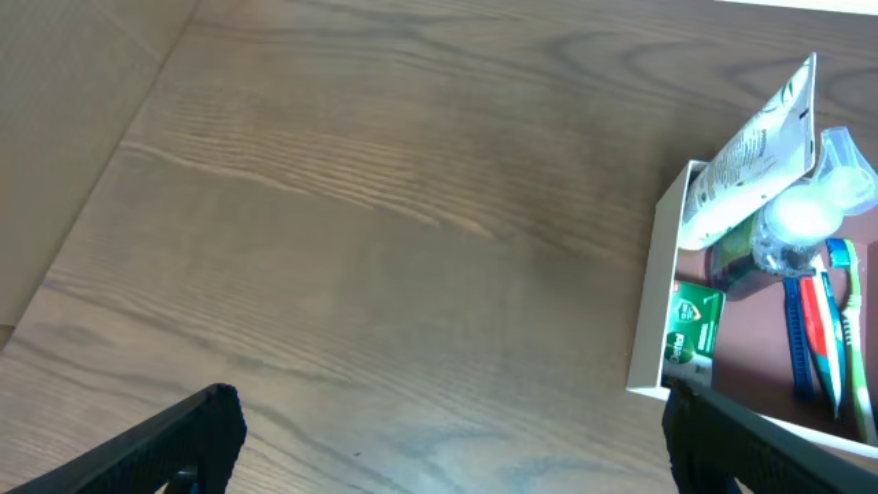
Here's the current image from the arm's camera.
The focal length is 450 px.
Relative to the gripper, is the green Dettol soap box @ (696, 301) on the left?
No
Give the along-axis distance from the fingertip plane to the green Dettol soap box. No need to be exact. Write numbers in words.
Twenty-six centimetres
